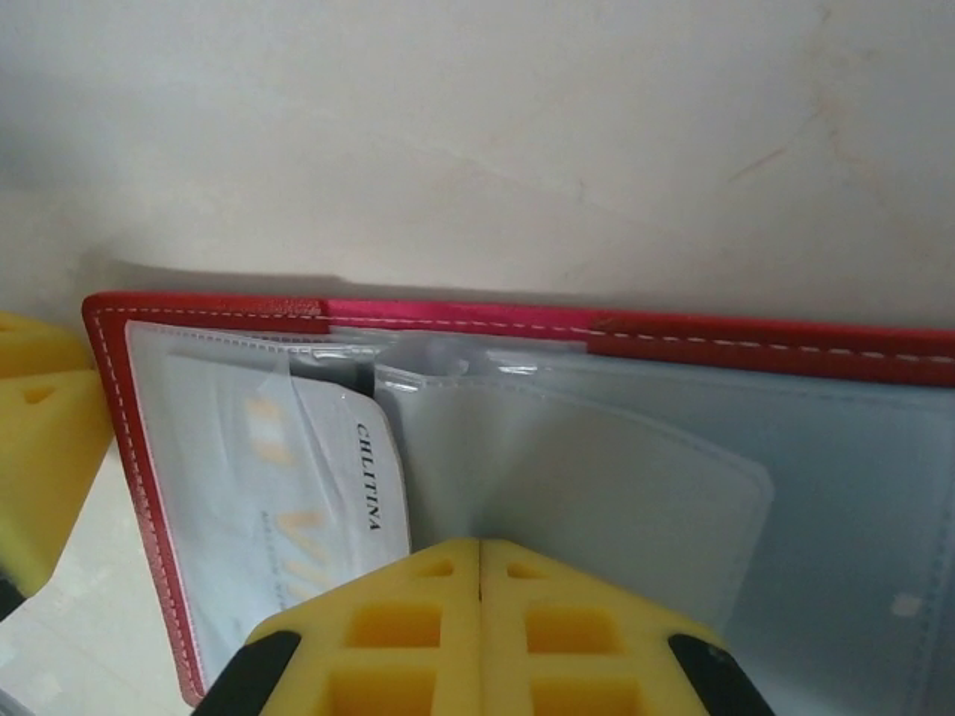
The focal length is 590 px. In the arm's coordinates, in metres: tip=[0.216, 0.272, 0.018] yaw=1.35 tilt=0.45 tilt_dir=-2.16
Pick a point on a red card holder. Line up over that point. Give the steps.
Red card holder: at (773, 346)
Going straight down, the gripper lands at: (499, 544)
Error right in the picture ≈ 0.037 m
Error up in the picture ≈ 0.040 m
Picture right, in the arm's axes = (cos(yaw), sin(yaw)) = (cos(1.35), sin(1.35)) = (0.219, 0.976)
Picture up, in the arm's axes = (-sin(yaw), cos(yaw)) = (-0.976, 0.219)
Move = error right × picture right + error up × picture up = 0.037 × (0.219, 0.976) + 0.040 × (-0.976, 0.219) = (-0.031, 0.045) m
Goal = tip + move = (0.216, 0.272) + (-0.031, 0.045) = (0.185, 0.317) m
Length of the move = √((-0.031)² + 0.045²) = 0.055 m
Lined up already (within 0.02 m)? 0.055 ≥ 0.02, so no
